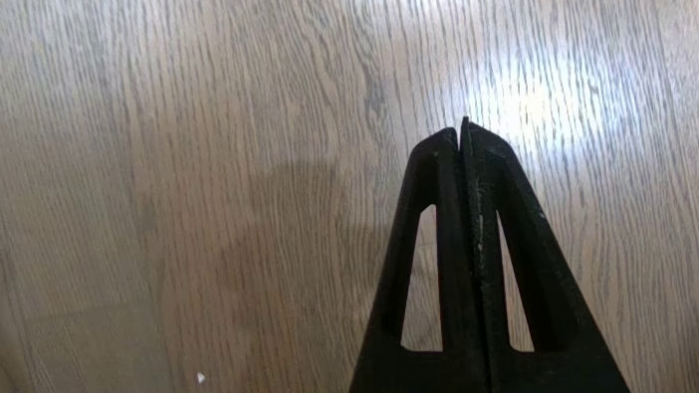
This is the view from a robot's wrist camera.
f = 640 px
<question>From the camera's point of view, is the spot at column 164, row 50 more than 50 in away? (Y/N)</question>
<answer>N.</answer>
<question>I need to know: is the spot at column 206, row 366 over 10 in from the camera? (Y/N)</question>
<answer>Y.</answer>
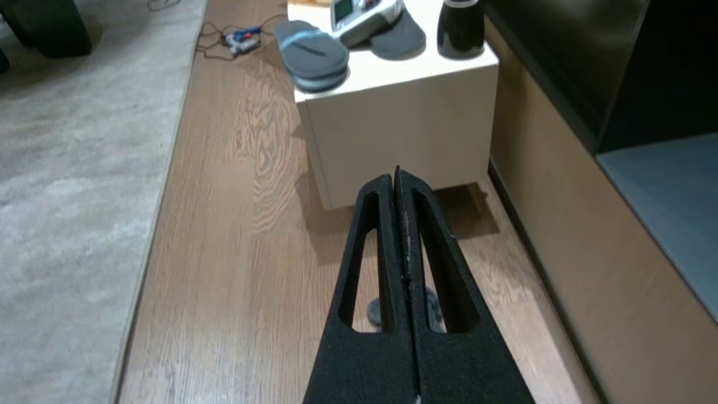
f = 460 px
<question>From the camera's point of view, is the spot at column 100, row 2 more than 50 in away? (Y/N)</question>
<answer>Y.</answer>
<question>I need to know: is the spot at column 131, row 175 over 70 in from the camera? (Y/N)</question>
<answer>N.</answer>
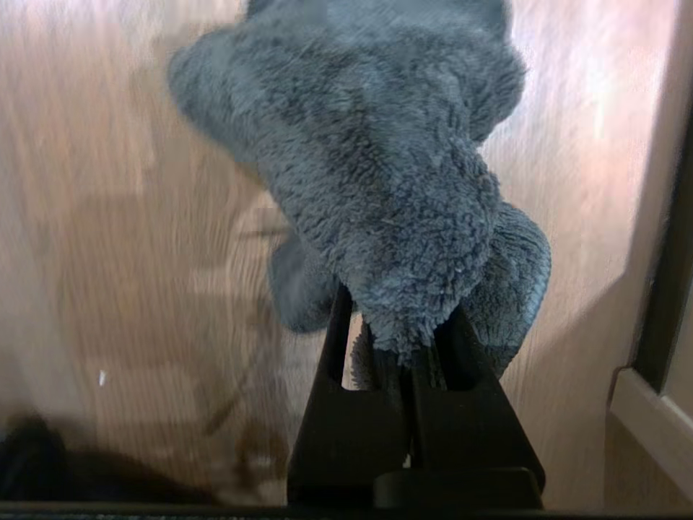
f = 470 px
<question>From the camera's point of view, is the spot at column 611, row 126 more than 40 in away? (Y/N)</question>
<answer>N.</answer>
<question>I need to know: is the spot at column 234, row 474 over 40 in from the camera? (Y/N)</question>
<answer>N.</answer>
